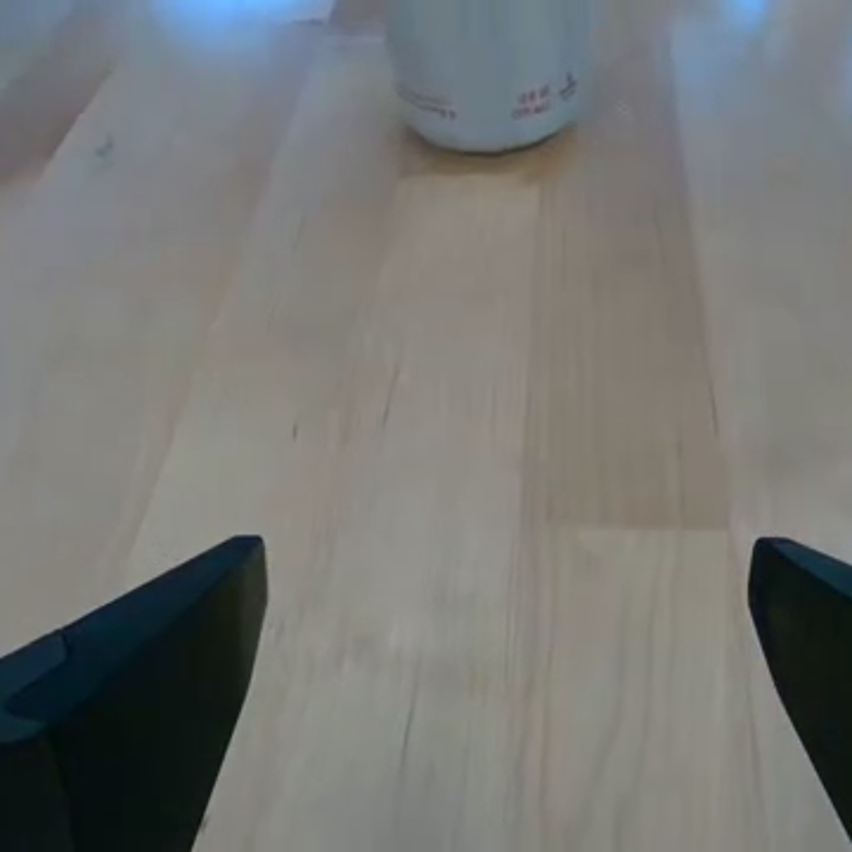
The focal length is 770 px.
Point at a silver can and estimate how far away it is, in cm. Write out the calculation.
Position in the image: (491, 79)
Edges: (396, 76), (585, 76)
Span in the image = 585 − 396 = 189 px
Actual span ≈ 6.3 cm
Distance = focal length × actual span / span in the image = 770 × 6.3 / 189 = 25.7 cm
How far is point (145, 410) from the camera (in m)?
0.21
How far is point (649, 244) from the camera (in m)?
0.22
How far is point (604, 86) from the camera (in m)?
0.27
